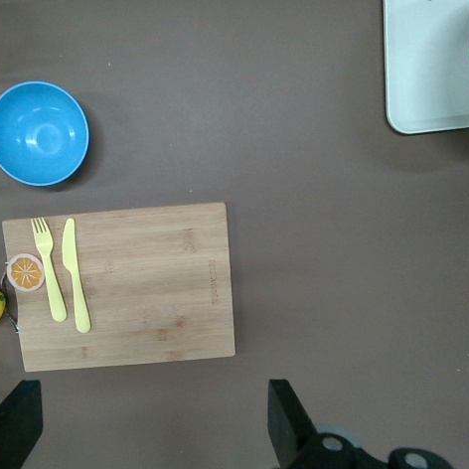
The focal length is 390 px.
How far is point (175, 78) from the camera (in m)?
0.551
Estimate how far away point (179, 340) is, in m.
0.592
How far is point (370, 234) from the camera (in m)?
0.584
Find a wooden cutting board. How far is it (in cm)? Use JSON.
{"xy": [153, 263], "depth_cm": 57.4}
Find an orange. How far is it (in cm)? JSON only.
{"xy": [25, 270], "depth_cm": 57.1}
